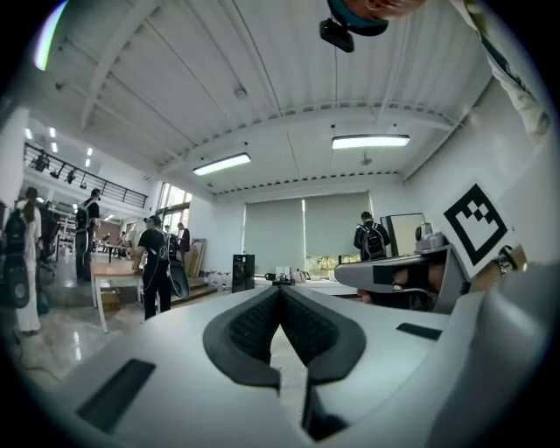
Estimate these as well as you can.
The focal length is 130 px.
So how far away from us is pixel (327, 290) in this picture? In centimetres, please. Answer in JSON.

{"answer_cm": 291.7}

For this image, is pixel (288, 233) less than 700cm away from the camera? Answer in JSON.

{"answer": true}

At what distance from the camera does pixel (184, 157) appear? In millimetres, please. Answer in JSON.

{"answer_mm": 2117}

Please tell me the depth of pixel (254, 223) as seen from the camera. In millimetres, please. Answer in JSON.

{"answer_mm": 3892}

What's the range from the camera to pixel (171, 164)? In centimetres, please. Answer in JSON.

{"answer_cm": 221.6}

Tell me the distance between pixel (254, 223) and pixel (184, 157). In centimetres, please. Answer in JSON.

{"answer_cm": 248.7}

